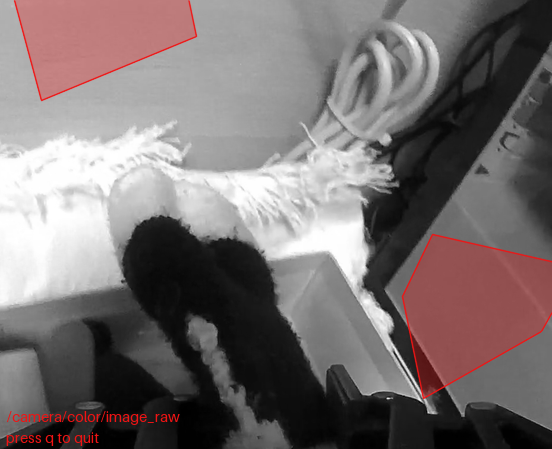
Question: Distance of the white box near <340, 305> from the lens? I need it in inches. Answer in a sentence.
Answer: The white box near <340, 305> appears at a camera distance of 9.6 inches.

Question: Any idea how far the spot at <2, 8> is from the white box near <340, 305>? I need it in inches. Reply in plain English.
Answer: Straight-line distance, the spot at <2, 8> to the white box near <340, 305>: 9.0 inches.

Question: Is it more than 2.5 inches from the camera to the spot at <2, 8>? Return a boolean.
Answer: true

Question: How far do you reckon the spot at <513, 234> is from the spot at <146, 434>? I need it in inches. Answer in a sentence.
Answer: The segment joining the spot at <513, 234> and the spot at <146, 434> has a length of 9.8 inches.

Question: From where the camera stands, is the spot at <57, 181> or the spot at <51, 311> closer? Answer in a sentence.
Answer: Between the spot at <51, 311> and the spot at <57, 181>, the nearer to the camera turns out to be the spot at <51, 311>.

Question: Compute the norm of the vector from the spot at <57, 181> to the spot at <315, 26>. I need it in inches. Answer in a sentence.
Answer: From the spot at <57, 181> to the spot at <315, 26> it is 6.3 inches.

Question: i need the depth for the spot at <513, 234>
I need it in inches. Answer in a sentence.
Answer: The camera's distance to the spot at <513, 234> comes out to 9.9 inches.

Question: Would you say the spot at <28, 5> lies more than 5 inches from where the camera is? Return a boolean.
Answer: true

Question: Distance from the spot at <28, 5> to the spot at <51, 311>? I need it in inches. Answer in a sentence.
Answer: Going straight from the spot at <51, 311> to the spot at <28, 5> covers 5.4 inches.

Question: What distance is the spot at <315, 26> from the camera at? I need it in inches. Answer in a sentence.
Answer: The distance from the camera to the spot at <315, 26> is 9.2 inches.

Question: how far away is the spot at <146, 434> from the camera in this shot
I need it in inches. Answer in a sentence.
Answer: The camera is separated from the spot at <146, 434> by 3.1 inches.

